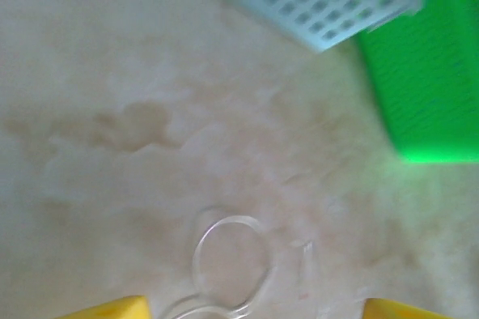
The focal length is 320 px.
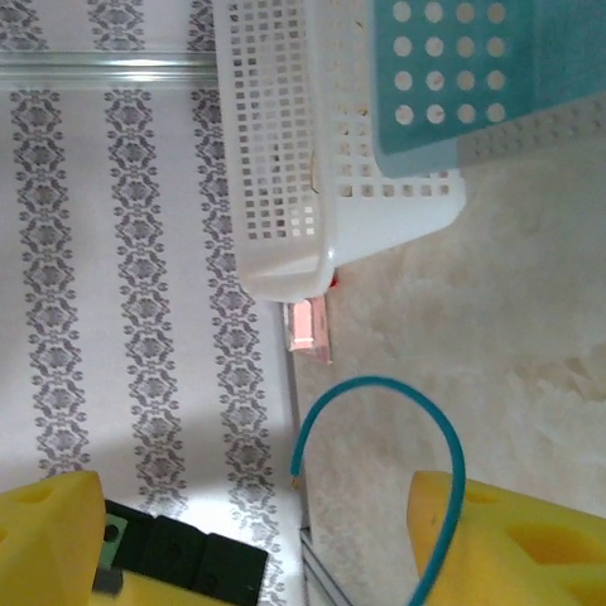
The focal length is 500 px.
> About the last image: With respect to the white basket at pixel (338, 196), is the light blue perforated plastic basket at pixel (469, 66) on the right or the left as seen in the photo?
right
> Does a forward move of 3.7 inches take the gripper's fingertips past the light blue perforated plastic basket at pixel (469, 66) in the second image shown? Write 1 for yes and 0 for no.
0
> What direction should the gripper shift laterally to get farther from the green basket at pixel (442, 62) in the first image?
left
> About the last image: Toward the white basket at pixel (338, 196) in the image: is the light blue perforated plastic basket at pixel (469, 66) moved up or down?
down
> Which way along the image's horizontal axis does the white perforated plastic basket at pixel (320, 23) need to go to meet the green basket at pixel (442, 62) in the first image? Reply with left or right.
right
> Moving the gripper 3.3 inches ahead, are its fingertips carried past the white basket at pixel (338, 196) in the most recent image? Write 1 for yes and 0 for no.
0
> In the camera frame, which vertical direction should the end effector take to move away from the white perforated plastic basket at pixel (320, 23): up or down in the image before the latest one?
down
